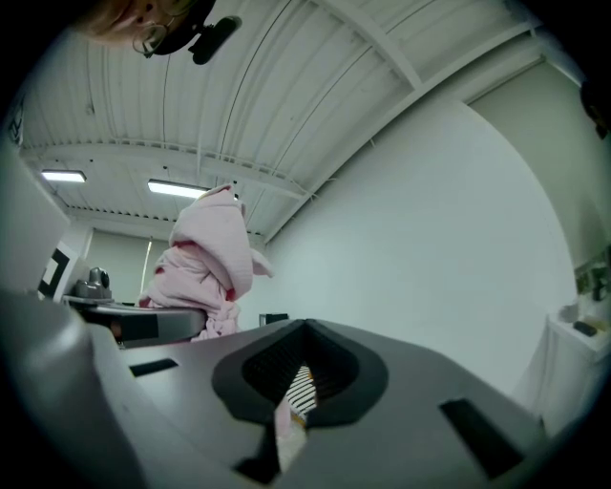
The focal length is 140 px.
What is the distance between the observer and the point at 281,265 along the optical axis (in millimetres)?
2733

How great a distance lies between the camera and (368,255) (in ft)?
4.201

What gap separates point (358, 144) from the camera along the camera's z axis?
4.419 ft

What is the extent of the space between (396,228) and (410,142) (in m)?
0.839

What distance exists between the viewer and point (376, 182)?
1295 millimetres

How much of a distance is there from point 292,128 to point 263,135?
32.3 centimetres

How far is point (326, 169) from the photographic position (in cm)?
170.8

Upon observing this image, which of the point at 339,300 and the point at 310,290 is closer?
the point at 339,300

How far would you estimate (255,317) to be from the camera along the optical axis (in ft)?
9.889

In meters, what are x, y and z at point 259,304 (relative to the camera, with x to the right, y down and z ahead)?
(-1.099, 1.376, 3.115)

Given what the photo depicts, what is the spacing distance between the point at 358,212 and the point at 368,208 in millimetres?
118

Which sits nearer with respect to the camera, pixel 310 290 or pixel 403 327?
pixel 403 327

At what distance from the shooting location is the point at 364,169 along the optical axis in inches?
56.66

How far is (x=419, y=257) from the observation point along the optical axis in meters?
0.902

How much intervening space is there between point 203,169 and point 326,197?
1.611 meters

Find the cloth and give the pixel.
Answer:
(206,257)

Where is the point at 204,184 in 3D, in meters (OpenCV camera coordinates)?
(-1.493, -0.880, 1.771)

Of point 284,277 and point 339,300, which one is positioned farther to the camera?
point 284,277
